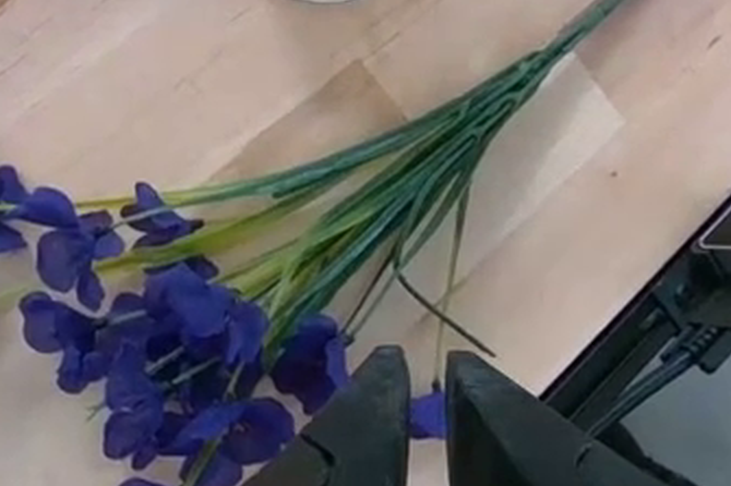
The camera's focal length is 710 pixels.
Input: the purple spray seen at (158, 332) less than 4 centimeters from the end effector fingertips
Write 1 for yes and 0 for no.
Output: 0
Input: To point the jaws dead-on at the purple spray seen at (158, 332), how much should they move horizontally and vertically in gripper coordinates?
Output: left by 6.2 centimeters, down by 2.0 centimeters
